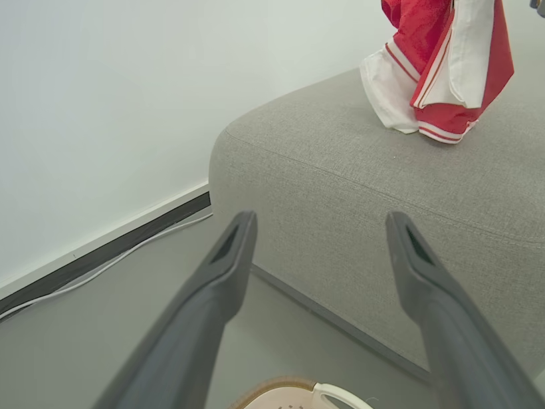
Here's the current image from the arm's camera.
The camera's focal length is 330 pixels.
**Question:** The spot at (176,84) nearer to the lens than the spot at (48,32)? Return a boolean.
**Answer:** false

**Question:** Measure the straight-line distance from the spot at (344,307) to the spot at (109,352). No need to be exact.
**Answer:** 40 cm

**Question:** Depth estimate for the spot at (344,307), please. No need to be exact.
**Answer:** 43 cm

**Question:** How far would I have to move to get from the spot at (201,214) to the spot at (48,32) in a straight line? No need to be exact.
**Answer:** 46 cm

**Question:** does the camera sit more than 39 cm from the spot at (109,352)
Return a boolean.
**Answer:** true

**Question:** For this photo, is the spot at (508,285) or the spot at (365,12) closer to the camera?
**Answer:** the spot at (508,285)

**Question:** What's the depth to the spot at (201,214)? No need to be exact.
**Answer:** 84 cm

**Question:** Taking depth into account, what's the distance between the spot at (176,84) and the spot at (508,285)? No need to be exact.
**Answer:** 67 cm

